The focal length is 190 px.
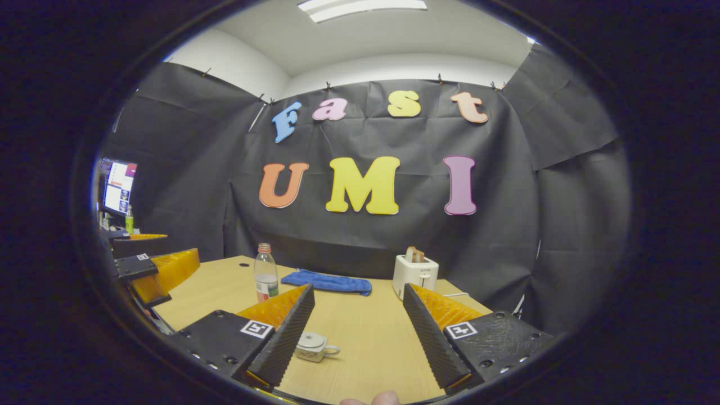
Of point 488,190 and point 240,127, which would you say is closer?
point 488,190

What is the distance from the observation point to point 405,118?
88.0cm

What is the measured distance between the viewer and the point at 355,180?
87.9 cm

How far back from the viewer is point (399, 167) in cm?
83.3

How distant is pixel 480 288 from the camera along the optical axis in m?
0.640

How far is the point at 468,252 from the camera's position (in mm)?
696

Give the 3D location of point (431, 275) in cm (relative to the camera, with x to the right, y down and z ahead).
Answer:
(23.1, 25.9, 52.6)

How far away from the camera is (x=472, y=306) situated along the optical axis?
435mm

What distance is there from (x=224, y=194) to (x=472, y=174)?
1483mm

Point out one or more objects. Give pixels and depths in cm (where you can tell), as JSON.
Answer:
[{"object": "small white teapot", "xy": [313, 346]}, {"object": "bottle", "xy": [265, 274], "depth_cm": 35.0}]

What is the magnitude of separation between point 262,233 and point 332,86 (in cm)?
127.8

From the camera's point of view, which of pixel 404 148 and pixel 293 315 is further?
pixel 404 148

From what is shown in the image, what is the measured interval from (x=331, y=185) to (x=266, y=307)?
84.1 centimetres

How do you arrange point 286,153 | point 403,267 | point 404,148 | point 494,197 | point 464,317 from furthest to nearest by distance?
1. point 286,153
2. point 404,148
3. point 494,197
4. point 403,267
5. point 464,317

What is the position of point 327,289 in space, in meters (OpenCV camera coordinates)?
(-0.133, 0.357, 0.614)

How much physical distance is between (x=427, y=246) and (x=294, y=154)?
940 millimetres

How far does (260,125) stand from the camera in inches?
44.81

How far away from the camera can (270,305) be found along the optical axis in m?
0.096
